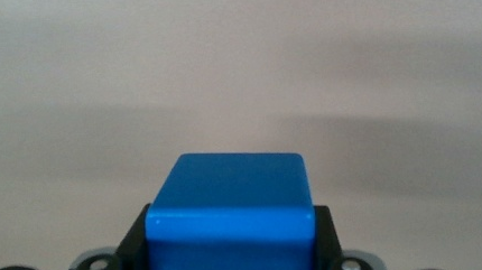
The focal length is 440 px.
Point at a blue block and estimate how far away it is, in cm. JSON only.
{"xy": [232, 215], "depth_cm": 12.8}
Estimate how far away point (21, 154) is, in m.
0.318
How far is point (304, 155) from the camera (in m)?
0.311
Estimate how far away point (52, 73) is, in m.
0.306
